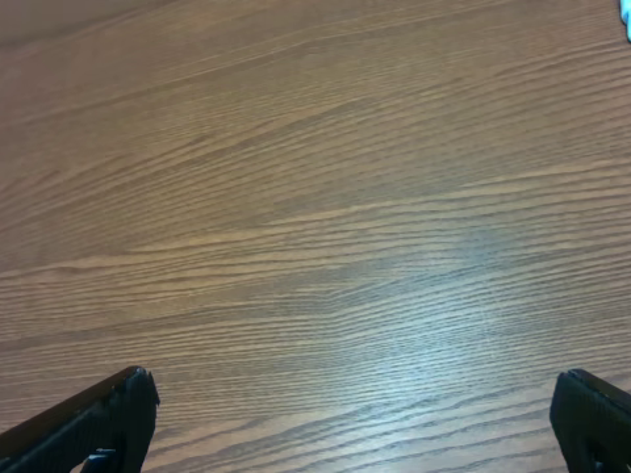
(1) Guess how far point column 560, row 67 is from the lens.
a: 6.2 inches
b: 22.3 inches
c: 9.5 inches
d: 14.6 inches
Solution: d: 14.6 inches
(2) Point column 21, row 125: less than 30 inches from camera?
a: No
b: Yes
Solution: b: Yes
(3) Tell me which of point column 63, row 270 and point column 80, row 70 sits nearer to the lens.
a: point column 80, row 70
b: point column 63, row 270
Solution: b: point column 63, row 270
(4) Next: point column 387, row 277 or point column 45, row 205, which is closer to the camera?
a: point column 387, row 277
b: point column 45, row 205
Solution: a: point column 387, row 277
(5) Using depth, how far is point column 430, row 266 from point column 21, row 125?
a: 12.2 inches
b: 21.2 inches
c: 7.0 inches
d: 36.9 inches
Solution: b: 21.2 inches
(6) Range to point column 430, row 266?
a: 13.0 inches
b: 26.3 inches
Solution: a: 13.0 inches
